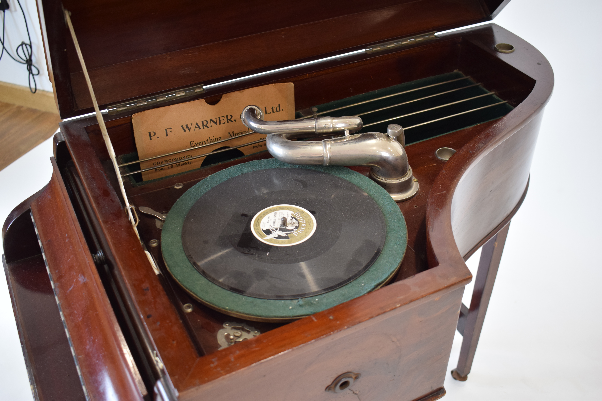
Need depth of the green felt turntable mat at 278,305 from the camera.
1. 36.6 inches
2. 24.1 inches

1

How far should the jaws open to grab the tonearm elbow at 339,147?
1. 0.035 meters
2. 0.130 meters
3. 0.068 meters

3

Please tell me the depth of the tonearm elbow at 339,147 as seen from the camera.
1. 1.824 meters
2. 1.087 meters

2

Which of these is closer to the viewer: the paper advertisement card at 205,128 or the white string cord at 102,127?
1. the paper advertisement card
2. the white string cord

2

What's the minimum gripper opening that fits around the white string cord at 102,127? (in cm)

0.7 centimeters

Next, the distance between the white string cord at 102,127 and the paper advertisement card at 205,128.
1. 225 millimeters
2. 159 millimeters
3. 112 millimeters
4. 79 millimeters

1

